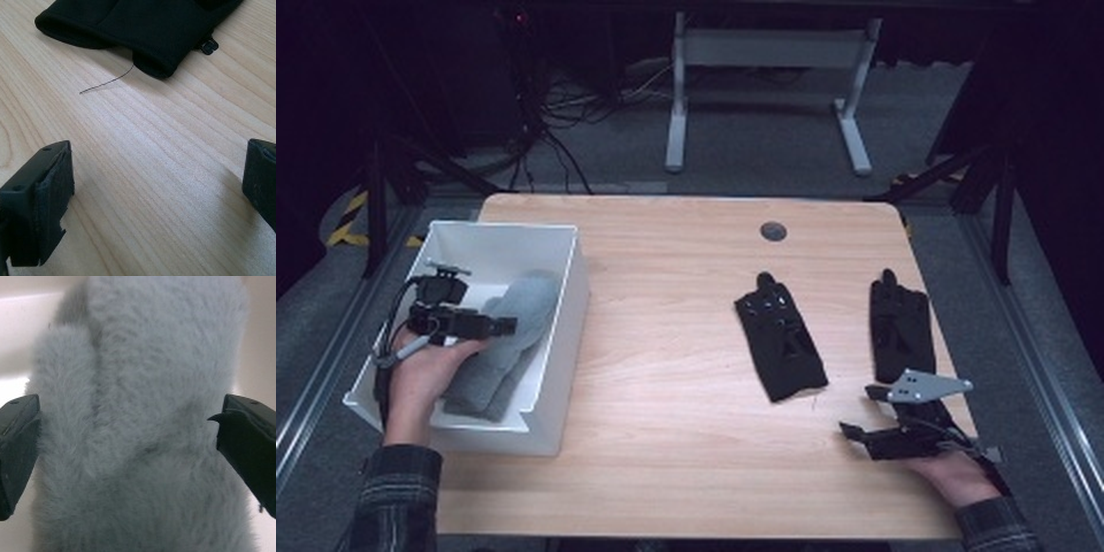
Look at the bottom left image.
Seen from the camera, the point at (23, 546) lies at a depth of 0.130 m.
Going straight from the point at (275, 536) to the point at (7, 330) covers 0.223 m.
From the camera's viewpoint, the closer of the point at (6, 397) and the point at (63, 290) is the point at (6, 397).
Of the two, the point at (1, 537) and the point at (275, 536), the one nearest the camera is the point at (1, 537).
Measured from the camera, the point at (29, 529) is 0.130 m away.
A straight line from the point at (29, 529) to the point at (23, 546) would be 0.010 m long.
Seen from the camera, the point at (7, 330) lies at a depth of 0.158 m.
